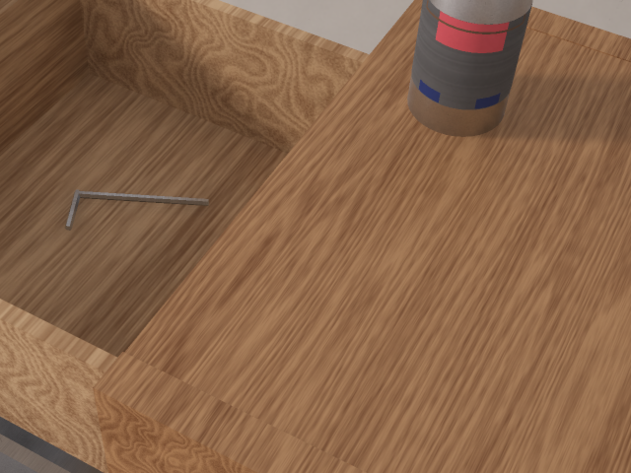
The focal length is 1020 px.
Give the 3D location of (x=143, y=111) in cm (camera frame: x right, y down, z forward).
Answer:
(-10.5, -7.6, 62.2)

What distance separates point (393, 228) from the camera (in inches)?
15.71

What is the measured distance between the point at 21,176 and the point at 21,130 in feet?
0.120

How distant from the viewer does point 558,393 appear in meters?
0.351

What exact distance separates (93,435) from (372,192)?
159mm

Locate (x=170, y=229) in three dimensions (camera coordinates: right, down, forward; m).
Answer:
(-0.080, -0.004, 0.558)

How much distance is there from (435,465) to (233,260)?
0.109 m

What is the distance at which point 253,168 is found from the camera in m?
0.594

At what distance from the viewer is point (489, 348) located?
0.362m

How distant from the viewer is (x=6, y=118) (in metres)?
0.583

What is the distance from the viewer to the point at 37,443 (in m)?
0.606

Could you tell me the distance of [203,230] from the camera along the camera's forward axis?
55.9cm

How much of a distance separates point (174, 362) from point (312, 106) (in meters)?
0.252

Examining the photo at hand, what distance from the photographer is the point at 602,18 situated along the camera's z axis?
118.4 cm

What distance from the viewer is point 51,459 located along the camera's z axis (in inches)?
23.60

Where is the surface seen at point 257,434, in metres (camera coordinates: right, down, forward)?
(-0.019, 0.064, 0.333)
